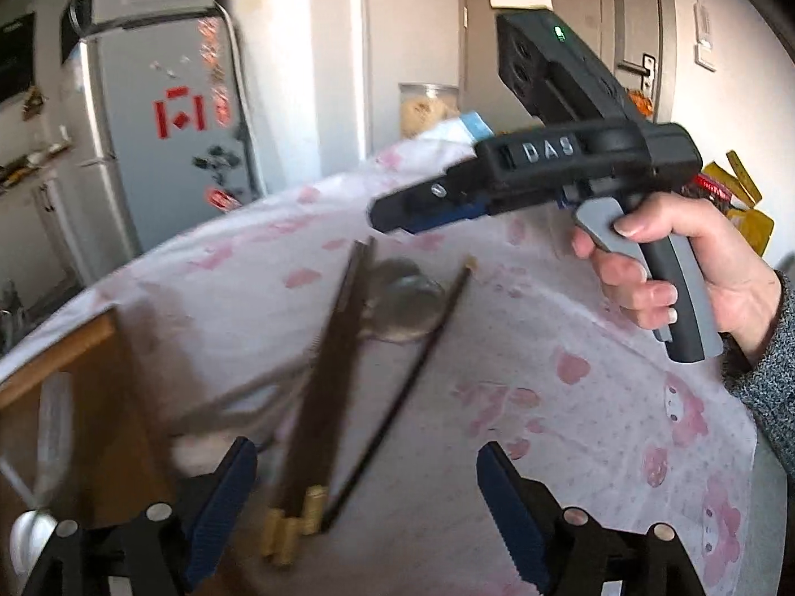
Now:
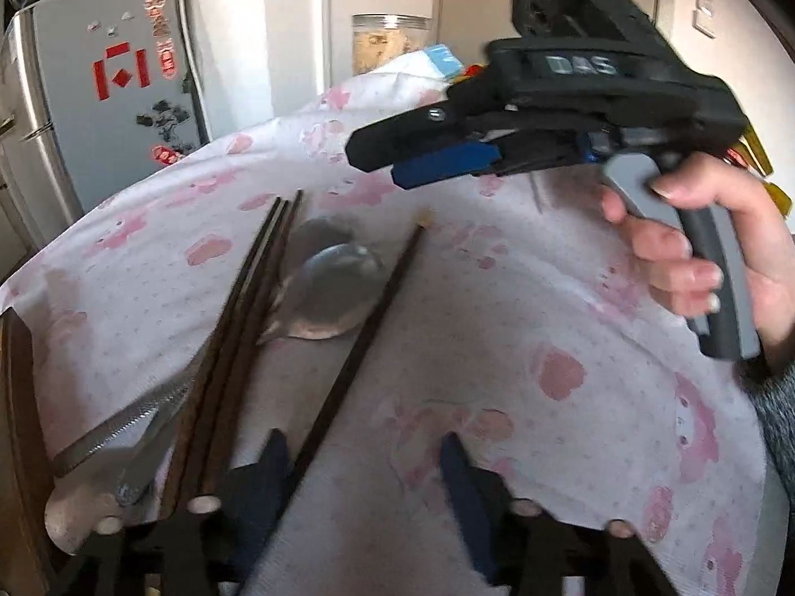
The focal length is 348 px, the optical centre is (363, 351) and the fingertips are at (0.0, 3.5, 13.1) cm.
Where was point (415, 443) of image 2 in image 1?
[472, 407]
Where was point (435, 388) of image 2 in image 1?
[483, 374]
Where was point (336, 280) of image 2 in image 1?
[420, 299]
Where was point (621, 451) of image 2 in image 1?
[622, 419]
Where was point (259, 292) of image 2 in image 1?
[351, 309]
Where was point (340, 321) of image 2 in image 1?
[415, 329]
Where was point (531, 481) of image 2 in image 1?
[554, 433]
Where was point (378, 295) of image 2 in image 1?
[439, 313]
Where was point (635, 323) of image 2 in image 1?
[634, 336]
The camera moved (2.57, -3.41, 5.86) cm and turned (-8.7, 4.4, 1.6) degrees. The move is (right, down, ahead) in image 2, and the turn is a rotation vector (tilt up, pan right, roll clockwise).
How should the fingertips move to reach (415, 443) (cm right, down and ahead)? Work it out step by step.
Match in image 1: (472, 407)
Lens distortion: small
With the camera's turn undone = (472, 407) rotated by (8.7, -4.4, -1.6) degrees = (443, 350)
Shift in y = 350 - 443 = -93 px
Pixels from centre = 350 - 351 = -1 px
Depth = (focal length * move down - pixels from centre * move ahead) / shift = (348 * (-3.41) - (-1) * 5.86) / (-93) = (-1186.68 - (-5.86)) / (-93) = -1180.82 / (-93) = 12.7 cm
Right of the camera ~ 2.0 cm
Down from the camera ~ 3.5 cm
Offset = (right, down, depth) - fingertips = (2.0, 3.5, 12.7) - (0.0, 3.5, 13.1) = (2.0, 0.0, -0.4) cm
Between the fingers? maybe
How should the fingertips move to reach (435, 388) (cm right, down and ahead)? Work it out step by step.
Match in image 1: (483, 374)
Lens distortion: small
With the camera's turn undone = (483, 374) rotated by (8.7, -4.4, -1.6) degrees = (454, 318)
Shift in y = 318 - 388 = -70 px
Pixels from centre = 318 - 351 = -33 px
Depth = (focal length * move down - pixels from centre * move ahead) / shift = (348 * (-3.41) - (-33) * 5.86) / (-70) = (-1186.68 - (-193.38)) / (-70) = -993.3 / (-70) = 14.2 cm
Right of the camera = (x - centre x) * depth / focal length = (435 - 363) * 14.2 / 348 = 2.9 cm
Down from the camera = (y - centre y) * depth / focal length = (388 - 351) * 14.2 / 348 = 1.5 cm
Offset = (right, down, depth) - fingertips = (2.9, 1.5, 14.2) - (0.0, 3.5, 13.1) = (2.9, -2.0, 1.1) cm
Between the fingers? no
